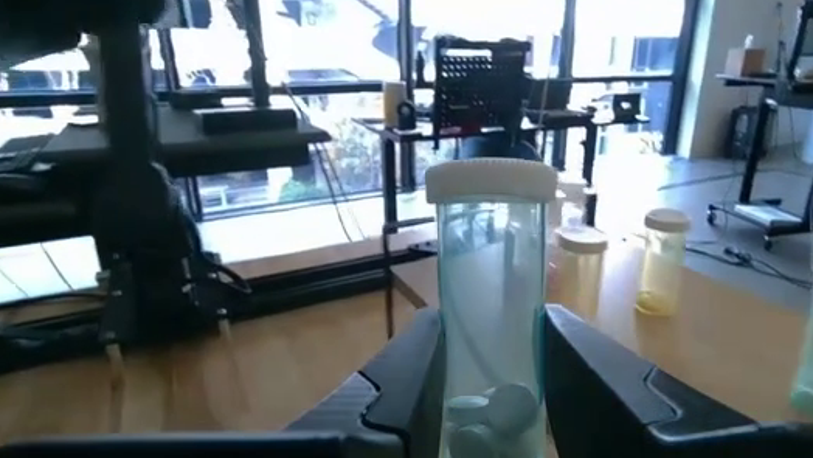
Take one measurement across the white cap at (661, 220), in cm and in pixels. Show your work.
Real size ≈ 2.4 cm
Opposite edges: (646, 220), (688, 220)
Apparent size = 688 − 646 = 42 px
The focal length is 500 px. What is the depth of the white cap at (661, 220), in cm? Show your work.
Depth = focal length × real size ÷ apparent size = 500 × 2.4 ÷ 42 = 28.6 cm
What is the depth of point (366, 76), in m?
3.612
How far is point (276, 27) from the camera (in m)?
3.325
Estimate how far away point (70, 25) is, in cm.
21.3
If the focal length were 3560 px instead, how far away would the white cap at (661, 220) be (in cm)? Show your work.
Depth = focal length × real size ÷ apparent size = 3560 × 2.4 ÷ 42 = 203.4 cm
